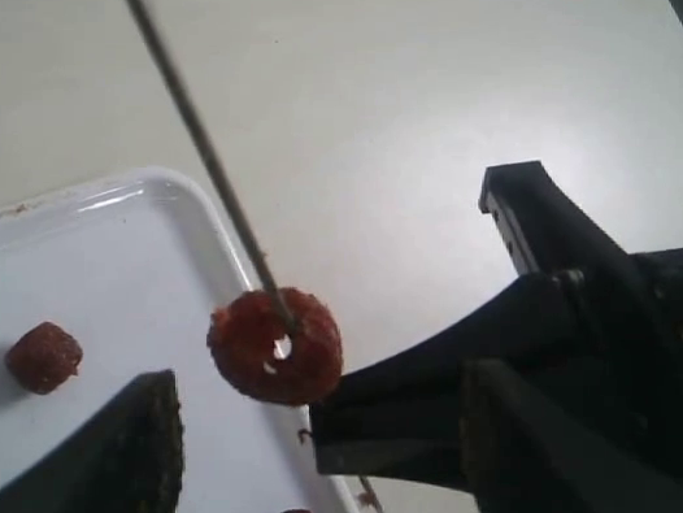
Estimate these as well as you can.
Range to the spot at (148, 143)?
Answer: 0.328 m
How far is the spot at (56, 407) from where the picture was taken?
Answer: 0.270 m
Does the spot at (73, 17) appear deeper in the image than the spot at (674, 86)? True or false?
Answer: false
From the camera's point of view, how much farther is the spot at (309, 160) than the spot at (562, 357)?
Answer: 0.236 m
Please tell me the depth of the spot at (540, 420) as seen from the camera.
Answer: 0.094 m
